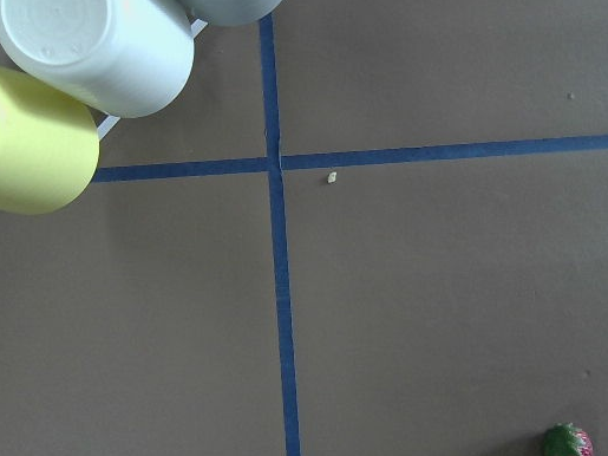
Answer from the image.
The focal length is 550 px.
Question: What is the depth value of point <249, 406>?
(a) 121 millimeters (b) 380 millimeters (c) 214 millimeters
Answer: (b) 380 millimeters

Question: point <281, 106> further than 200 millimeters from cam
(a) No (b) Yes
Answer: (b) Yes

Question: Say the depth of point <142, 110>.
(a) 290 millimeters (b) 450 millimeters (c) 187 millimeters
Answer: (a) 290 millimeters

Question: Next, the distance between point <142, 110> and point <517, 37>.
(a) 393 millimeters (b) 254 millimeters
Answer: (b) 254 millimeters

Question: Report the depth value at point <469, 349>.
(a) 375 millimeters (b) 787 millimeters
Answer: (a) 375 millimeters

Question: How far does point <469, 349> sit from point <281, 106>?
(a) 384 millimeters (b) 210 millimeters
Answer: (b) 210 millimeters

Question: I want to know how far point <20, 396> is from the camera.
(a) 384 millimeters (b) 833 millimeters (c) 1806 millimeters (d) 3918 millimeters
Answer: (a) 384 millimeters

